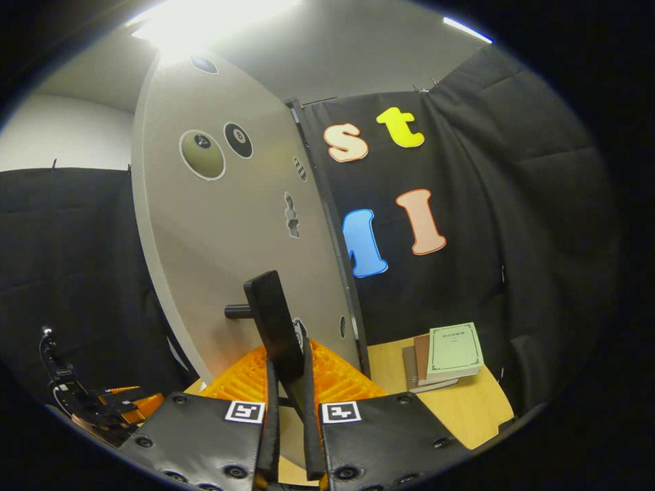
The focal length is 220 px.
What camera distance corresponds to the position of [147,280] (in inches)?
26.52

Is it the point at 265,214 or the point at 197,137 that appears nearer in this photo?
the point at 197,137

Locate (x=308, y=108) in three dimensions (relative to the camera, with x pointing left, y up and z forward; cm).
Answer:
(6.7, 82.0, 93.6)

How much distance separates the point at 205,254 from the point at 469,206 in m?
1.06

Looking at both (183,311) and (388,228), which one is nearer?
(183,311)

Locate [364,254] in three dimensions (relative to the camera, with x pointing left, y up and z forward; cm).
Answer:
(-16.0, -4.4, 92.0)

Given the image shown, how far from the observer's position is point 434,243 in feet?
2.99

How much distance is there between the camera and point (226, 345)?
106 millimetres

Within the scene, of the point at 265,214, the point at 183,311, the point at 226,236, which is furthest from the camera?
the point at 265,214

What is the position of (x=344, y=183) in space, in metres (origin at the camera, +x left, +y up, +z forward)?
(-0.080, 0.309, 0.918)

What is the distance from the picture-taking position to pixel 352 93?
94.1 centimetres

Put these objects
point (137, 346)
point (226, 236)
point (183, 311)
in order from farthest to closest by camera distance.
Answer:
point (137, 346), point (226, 236), point (183, 311)

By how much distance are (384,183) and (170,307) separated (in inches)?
38.20

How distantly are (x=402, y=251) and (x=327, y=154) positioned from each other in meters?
0.59

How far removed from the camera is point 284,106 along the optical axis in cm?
37.9

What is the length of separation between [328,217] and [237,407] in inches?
15.36

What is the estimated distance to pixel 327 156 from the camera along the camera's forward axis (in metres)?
0.92

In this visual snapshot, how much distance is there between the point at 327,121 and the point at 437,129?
582 millimetres

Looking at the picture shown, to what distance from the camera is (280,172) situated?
261mm

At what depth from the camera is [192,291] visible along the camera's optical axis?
0.10 metres

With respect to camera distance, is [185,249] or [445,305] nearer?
[185,249]

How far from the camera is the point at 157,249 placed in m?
0.08

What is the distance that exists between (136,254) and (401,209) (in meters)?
1.20
